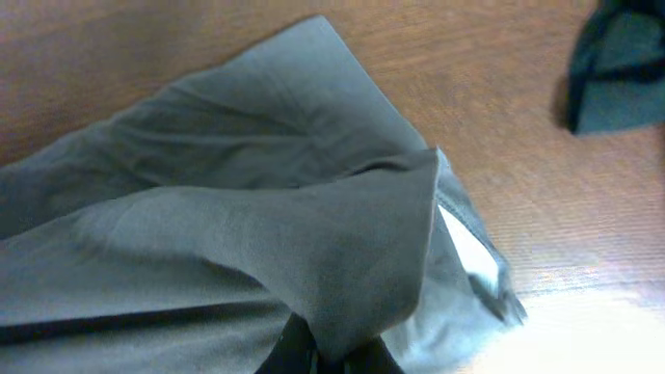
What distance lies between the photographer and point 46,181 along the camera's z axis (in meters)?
0.275

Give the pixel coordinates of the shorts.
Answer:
[343, 239]

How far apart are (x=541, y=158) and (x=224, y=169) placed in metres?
0.219

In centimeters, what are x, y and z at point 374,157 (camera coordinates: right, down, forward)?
(3.0, -1.9, 22.8)

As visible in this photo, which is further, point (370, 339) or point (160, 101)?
point (160, 101)

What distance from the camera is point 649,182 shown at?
207 mm

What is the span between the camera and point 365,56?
9.62 inches

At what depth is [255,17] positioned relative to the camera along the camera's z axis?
0.262 m

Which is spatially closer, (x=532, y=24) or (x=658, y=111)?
(x=658, y=111)

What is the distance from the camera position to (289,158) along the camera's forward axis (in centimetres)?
24.4

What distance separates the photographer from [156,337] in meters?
0.216

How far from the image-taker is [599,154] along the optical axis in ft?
0.699

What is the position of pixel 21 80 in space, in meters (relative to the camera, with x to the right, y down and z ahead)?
(-0.278, -0.095, 0.302)

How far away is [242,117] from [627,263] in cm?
27.3

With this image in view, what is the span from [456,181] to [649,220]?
117 millimetres

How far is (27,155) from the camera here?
297 mm

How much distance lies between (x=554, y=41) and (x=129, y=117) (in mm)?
316

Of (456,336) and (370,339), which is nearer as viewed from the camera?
(370,339)
